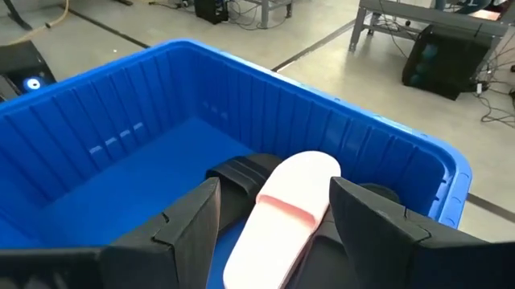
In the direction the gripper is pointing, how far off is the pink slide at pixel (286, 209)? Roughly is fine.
Looking down the gripper's axis, the fingertips are behind the pink slide at pixel (286, 209) by 9 in.
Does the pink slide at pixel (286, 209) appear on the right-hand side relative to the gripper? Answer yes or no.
Yes.
